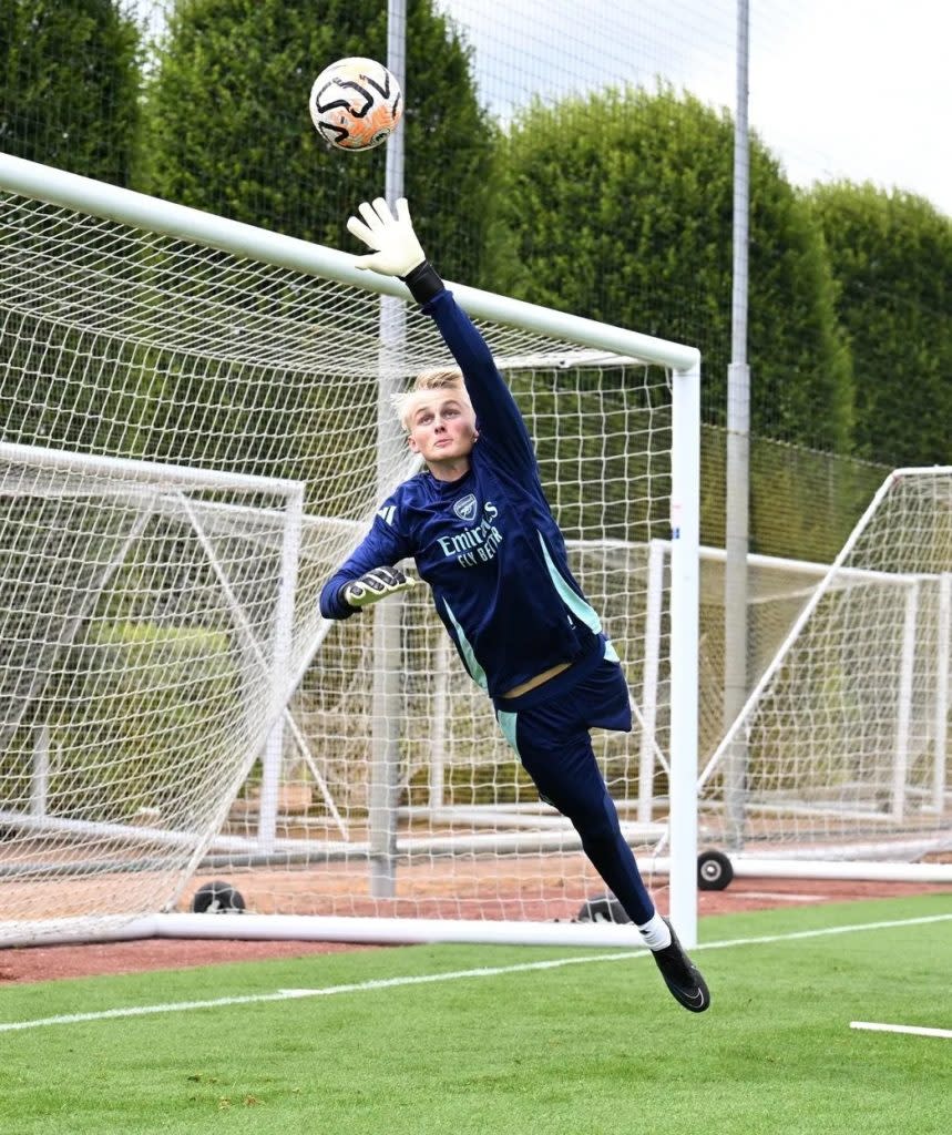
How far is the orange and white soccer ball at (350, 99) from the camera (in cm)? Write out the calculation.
Opposite edges: (355, 56), (355, 152)
Actual size ~ 29.9 cm
Size in the image = 152 - 56 = 96 px
Focal length ~ 1710 px
Depth = focal length * actual size / size in the image = 1710 * 29.9 / 96 = 532.6 cm
